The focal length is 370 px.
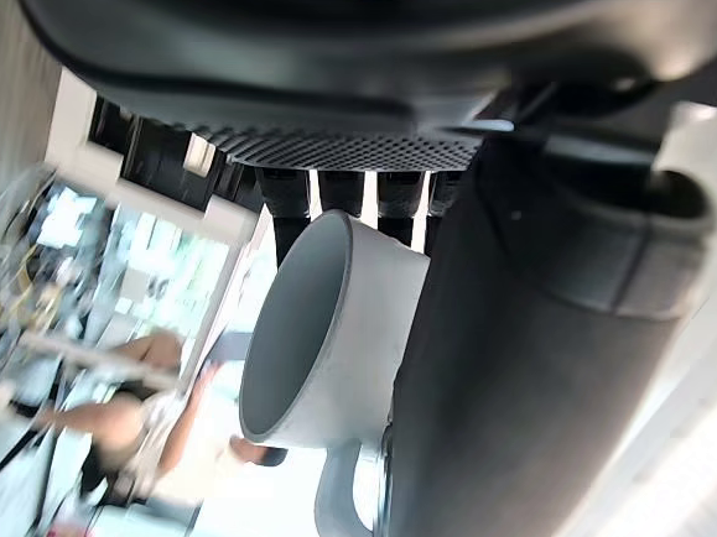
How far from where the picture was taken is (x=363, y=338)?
3.64 inches

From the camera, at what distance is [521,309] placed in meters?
0.049

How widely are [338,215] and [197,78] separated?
72 mm

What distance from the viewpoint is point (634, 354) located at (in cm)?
4.8

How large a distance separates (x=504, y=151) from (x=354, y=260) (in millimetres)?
55

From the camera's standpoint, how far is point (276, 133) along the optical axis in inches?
2.90

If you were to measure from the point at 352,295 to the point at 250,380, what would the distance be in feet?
0.242

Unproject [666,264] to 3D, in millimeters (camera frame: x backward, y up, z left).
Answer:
(-43, 1, -38)

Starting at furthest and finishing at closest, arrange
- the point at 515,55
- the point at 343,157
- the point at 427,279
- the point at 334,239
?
the point at 334,239, the point at 343,157, the point at 427,279, the point at 515,55

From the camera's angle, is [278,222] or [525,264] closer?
[525,264]

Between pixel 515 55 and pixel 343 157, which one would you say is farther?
pixel 343 157

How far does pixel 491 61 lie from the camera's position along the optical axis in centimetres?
4.2

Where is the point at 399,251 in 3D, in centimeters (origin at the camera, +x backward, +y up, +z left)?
(-10.7, 0.5, -1.2)

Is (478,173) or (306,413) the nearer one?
(478,173)

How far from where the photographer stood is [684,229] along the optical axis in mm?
42

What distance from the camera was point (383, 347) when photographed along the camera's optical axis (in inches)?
3.74

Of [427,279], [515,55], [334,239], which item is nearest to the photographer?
[515,55]

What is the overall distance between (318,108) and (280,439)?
0.086m

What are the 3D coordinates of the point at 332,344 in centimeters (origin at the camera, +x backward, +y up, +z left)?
(-8.9, -1.9, 0.6)

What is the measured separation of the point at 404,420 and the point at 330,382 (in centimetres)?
3.0

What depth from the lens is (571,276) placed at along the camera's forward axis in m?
0.046

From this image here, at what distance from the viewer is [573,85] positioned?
44mm

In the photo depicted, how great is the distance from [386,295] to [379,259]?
0.034 feet
